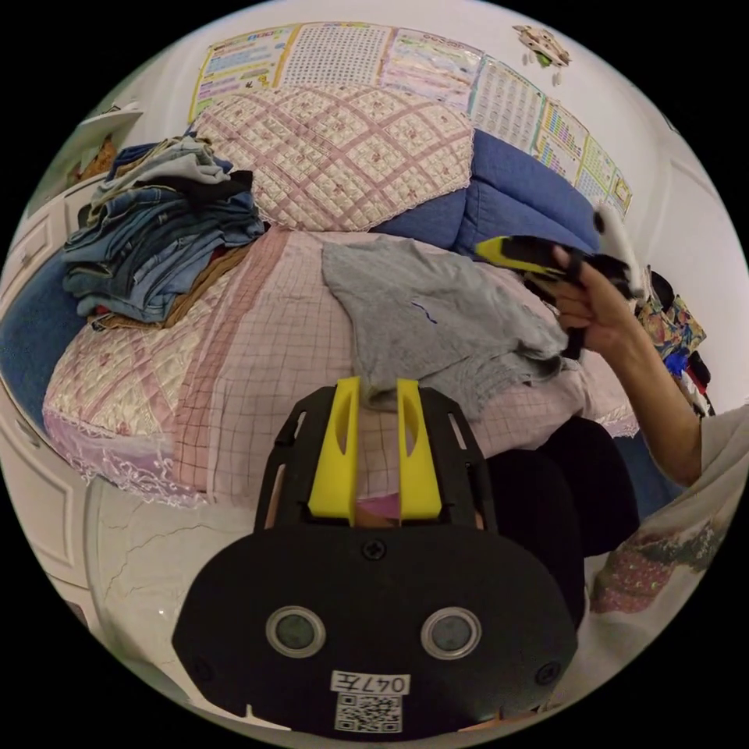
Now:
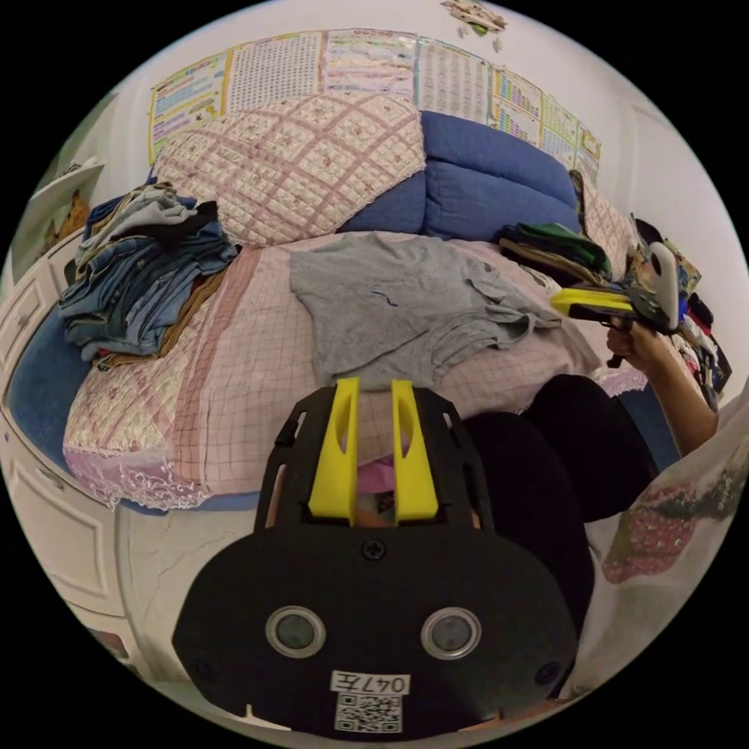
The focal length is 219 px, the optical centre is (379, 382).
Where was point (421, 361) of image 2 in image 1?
[466, 389]
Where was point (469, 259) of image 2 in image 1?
[498, 286]
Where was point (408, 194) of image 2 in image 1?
[448, 208]
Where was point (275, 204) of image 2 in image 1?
[314, 188]
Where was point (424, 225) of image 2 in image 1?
[456, 243]
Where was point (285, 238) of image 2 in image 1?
[316, 226]
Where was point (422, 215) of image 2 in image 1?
[456, 232]
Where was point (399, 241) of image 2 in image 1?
[432, 254]
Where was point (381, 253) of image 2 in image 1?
[417, 262]
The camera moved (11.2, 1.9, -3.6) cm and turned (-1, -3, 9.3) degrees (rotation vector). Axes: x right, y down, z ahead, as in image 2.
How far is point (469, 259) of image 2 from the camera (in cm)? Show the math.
In image 1: (498, 286)
Lens distortion: too large to triangulate
Depth ~ 95.8 cm
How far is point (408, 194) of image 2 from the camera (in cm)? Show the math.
In image 1: (448, 208)
Lens distortion: too large to triangulate
Depth ~ 99.5 cm
